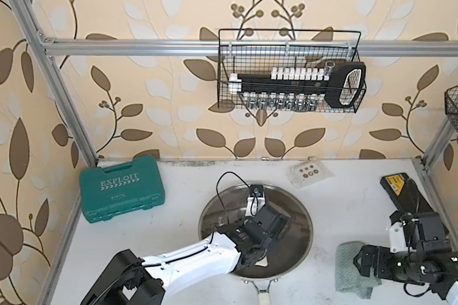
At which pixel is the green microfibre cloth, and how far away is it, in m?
(349, 277), 0.928 m
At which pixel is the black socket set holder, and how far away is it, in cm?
(341, 84), 85.0 cm
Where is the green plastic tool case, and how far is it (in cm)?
(112, 189), 108.5 cm
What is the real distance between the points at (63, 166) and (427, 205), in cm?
114.3
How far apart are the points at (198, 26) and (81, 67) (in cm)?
36.6
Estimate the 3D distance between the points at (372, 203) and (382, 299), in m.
0.323
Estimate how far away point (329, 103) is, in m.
0.898
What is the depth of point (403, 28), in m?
0.911
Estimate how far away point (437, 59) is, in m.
0.979
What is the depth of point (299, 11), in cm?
87.8
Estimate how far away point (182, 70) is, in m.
1.002
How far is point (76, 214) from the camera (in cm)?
114.8
